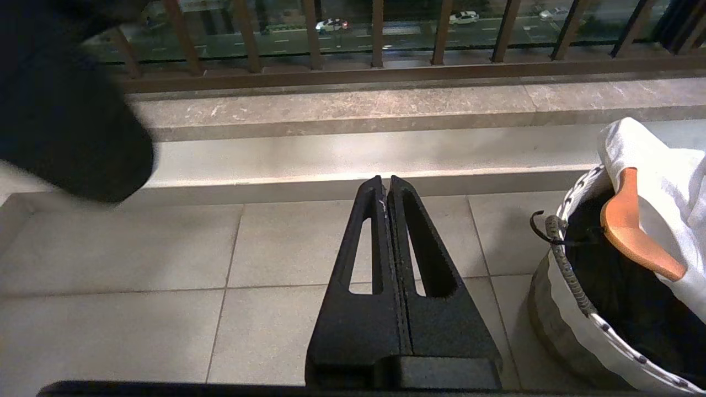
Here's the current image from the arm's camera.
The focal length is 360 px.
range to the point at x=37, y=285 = 81.9 cm
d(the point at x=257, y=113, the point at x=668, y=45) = 87.3 cm
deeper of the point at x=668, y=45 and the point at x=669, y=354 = the point at x=668, y=45
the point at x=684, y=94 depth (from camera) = 73.9 cm
